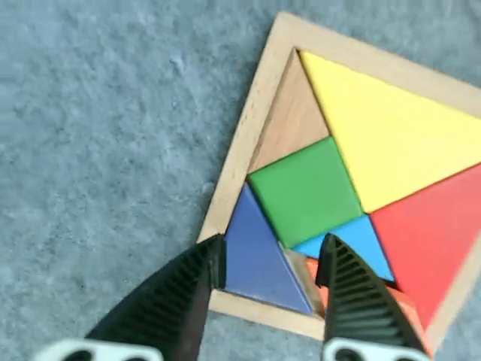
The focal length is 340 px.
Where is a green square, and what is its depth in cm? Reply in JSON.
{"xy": [304, 192], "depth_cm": 13.1}
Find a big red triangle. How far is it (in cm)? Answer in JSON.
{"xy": [428, 234], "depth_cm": 13.8}
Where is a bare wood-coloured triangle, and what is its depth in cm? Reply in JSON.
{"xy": [293, 113], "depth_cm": 12.4}
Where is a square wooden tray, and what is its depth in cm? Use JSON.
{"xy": [262, 109], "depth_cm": 12.3}
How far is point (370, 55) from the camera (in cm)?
12.0
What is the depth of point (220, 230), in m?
0.137
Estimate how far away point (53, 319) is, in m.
0.154
